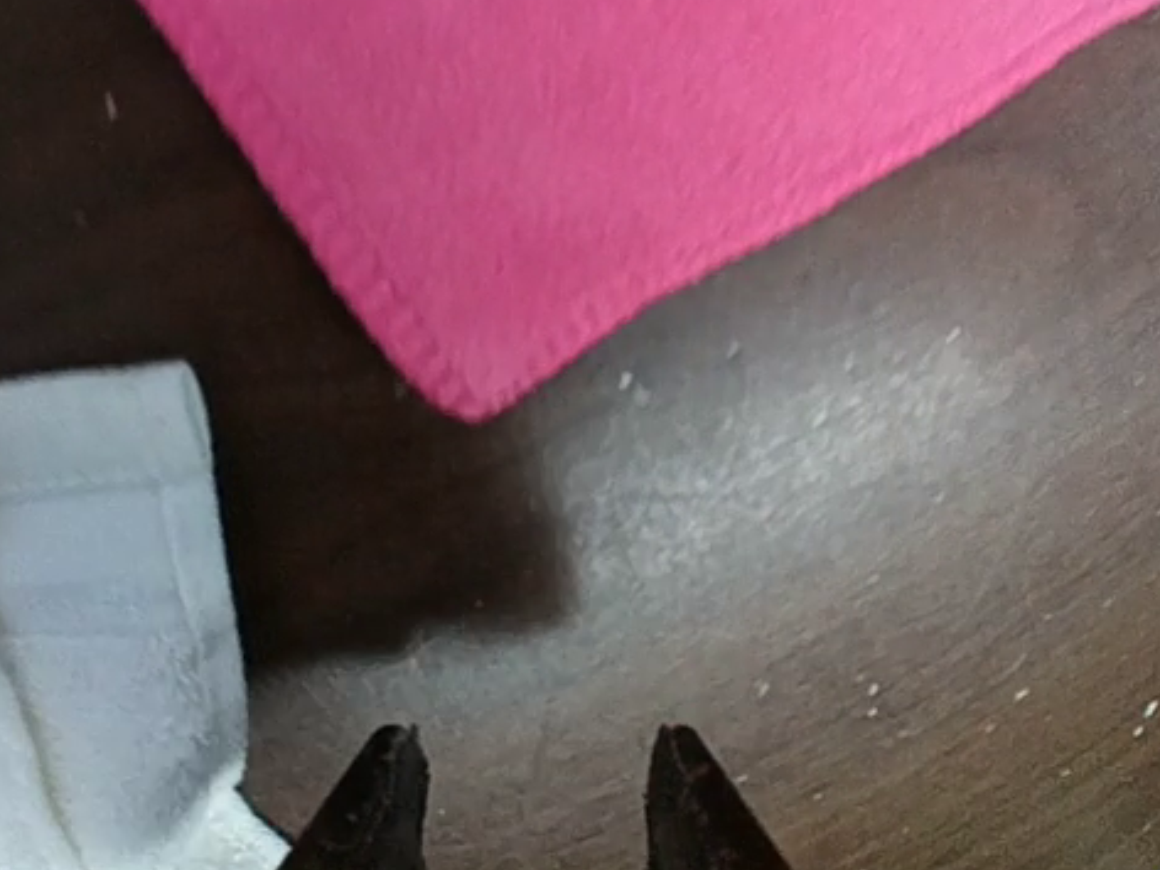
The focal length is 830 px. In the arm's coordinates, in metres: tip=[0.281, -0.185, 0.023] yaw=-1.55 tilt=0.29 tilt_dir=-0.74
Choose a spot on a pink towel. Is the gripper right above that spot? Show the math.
Pink towel: pixel (556, 13)
Spot straight below the gripper: (502, 671)
Offset right in the image ≈ 0.007 m
Offset up in the image ≈ 0.090 m
Image right, in the arm's axes = (cos(yaw), sin(yaw)) = (cos(-1.55), sin(-1.55)) = (0.021, -1.000)
Image up, in the arm's axes = (-sin(yaw), cos(yaw)) = (1.000, 0.021)
Move = offset right × image right + offset up × image up = 0.007 × (0.021, -1.000) + 0.090 × (1.000, 0.021) = (0.090, -0.005) m
New position = tip + move = (0.281, -0.185) + (0.090, -0.005) = (0.371, -0.190) m
Distance to move = √(0.090² + (-0.005)²) = 0.090 m
Lined up (within 0.02 m)? 0.090 ≥ 0.02, so no
